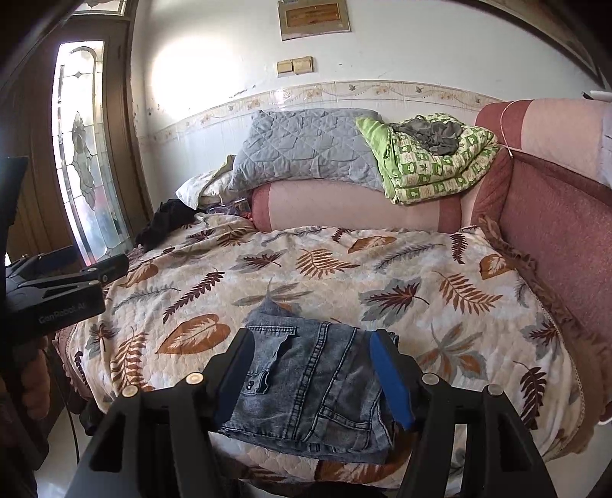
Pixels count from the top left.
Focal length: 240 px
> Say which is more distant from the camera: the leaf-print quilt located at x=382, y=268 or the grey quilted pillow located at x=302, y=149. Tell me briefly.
That would be the grey quilted pillow.
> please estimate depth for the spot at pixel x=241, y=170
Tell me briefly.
The depth is 812 millimeters.
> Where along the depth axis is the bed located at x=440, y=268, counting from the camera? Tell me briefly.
About 515 millimeters.
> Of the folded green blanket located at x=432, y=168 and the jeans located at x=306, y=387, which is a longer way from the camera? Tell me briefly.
The folded green blanket, by depth.
